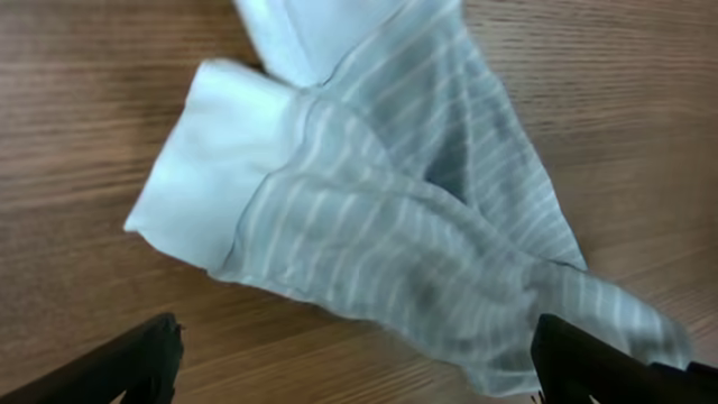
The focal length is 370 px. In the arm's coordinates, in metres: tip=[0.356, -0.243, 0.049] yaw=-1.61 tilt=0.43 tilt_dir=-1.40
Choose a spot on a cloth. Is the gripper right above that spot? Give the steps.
Cloth: at (350, 190)
Spot straight below the gripper: (298, 241)
Error right in the picture ≈ 0.021 m
Error up in the picture ≈ 0.019 m
Picture right, in the arm's axes = (cos(yaw), sin(yaw)) = (cos(-1.61), sin(-1.61)) = (-0.039, -0.999)
Picture up, in the arm's axes = (-sin(yaw), cos(yaw)) = (0.999, -0.039)
Move = error right · picture right + error up · picture up = 0.021 · (-0.039, -0.999) + 0.019 · (0.999, -0.039) = (0.018, -0.022) m
Target = tip + move = (0.356, -0.243) + (0.018, -0.022) = (0.374, -0.265) m
Length of the move = √(0.018² + (-0.022)²) = 0.028 m
Lined up (within 0.02 m)? 0.028 ≥ 0.02, so no
